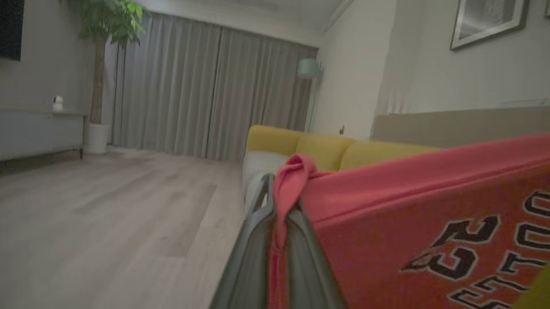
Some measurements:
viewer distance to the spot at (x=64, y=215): 1.1 m
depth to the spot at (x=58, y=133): 1.8 m
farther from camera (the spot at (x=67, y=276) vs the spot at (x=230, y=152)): The spot at (x=230, y=152)
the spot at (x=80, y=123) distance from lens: 2.0 m
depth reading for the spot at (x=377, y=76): 1.7 m
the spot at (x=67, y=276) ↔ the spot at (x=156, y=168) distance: 1.7 m
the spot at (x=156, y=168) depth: 2.3 m
